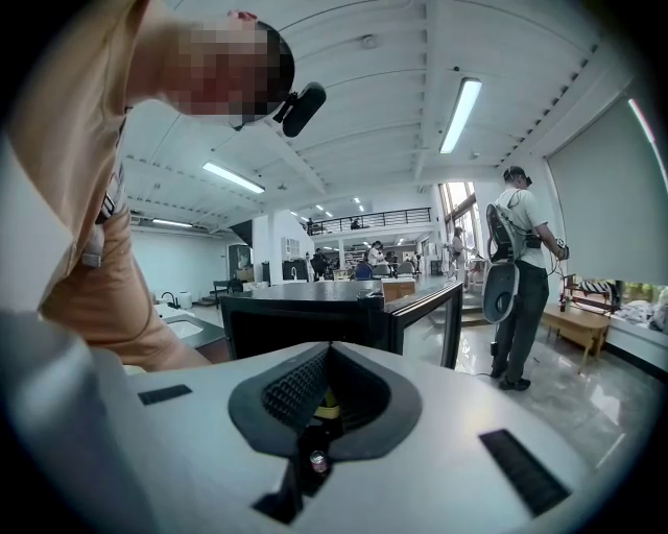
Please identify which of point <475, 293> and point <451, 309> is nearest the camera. point <451, 309>
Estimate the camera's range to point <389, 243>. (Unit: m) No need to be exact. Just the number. 5.6
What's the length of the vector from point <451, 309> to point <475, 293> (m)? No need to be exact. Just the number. 4.0
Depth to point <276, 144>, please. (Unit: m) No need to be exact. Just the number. 1.7
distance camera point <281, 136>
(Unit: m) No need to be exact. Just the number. 1.7
